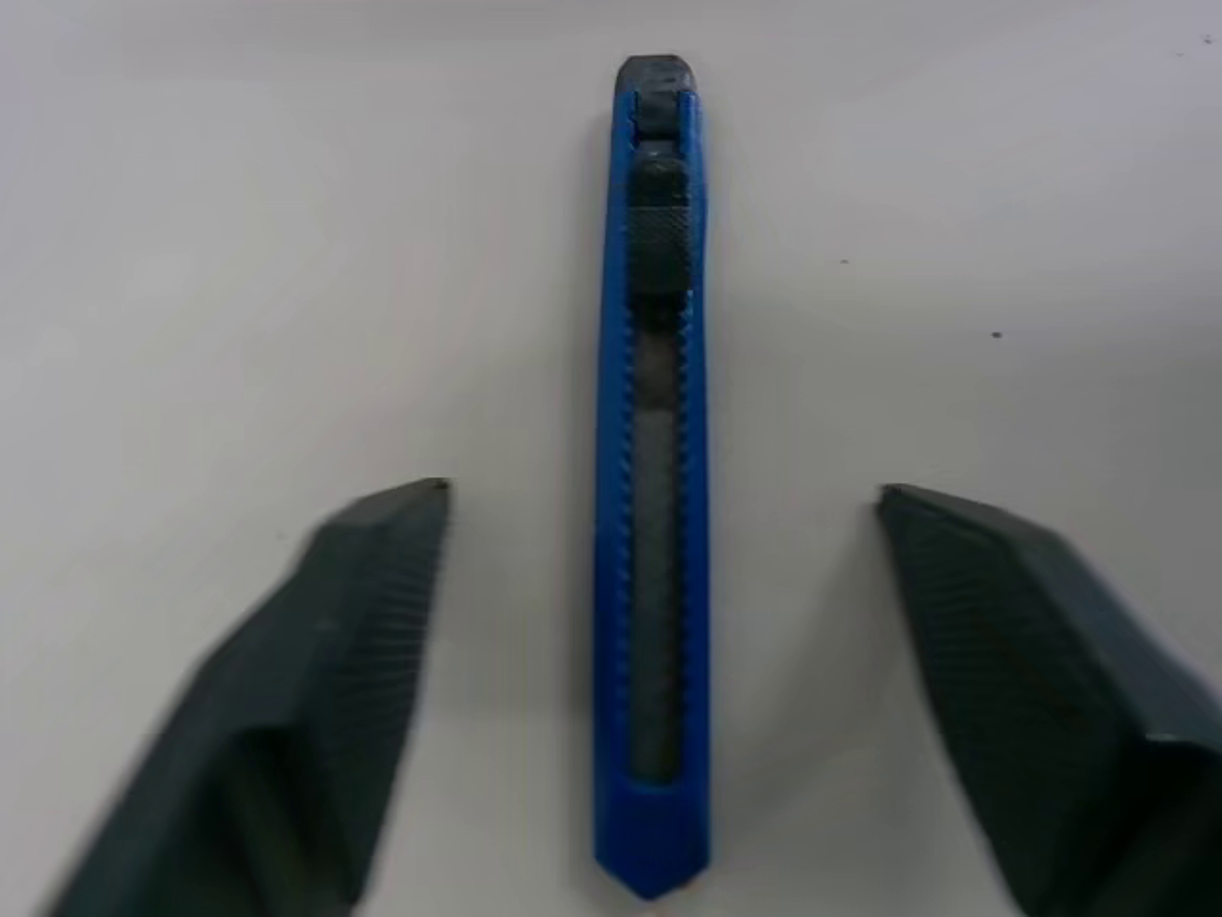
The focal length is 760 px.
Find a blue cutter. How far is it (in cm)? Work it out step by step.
Position in the image: (652, 514)
Edge pixels: (596, 477), (707, 477)
Span in pixels = 707 − 596 = 111 px
Physical span ≈ 1.5 cm
Depth = focal length × physical span ÷ span in pixels = 760 × 1.5 ÷ 111 = 10.3 cm
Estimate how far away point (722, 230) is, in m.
0.124
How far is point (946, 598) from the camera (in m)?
0.083
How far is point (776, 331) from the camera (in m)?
0.116
